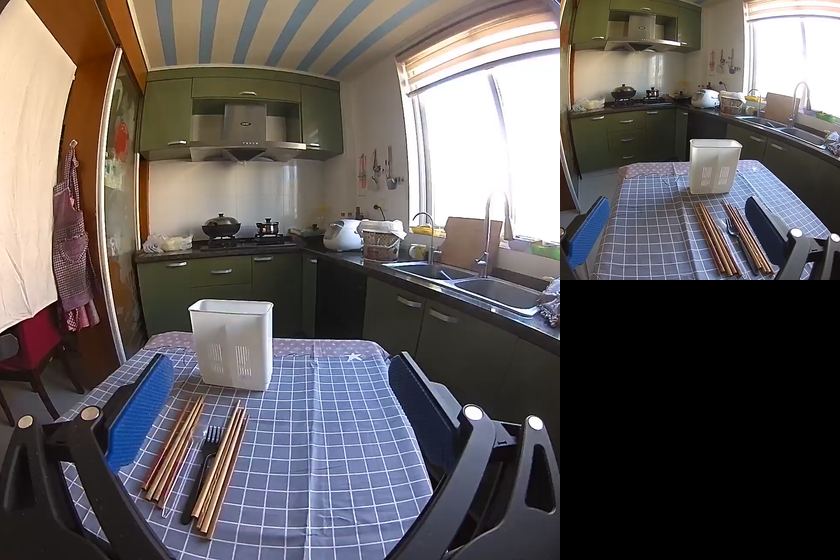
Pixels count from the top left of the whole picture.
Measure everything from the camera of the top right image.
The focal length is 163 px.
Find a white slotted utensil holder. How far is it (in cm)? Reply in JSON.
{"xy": [714, 166], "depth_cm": 44.9}
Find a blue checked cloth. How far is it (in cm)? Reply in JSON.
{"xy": [652, 244], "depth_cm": 31.2}
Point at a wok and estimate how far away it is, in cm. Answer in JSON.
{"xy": [623, 92], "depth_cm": 177.8}
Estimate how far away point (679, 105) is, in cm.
199.5
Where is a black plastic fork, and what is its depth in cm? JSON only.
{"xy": [739, 243], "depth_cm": 31.0}
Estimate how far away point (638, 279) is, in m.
0.228
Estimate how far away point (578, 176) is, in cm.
162.4
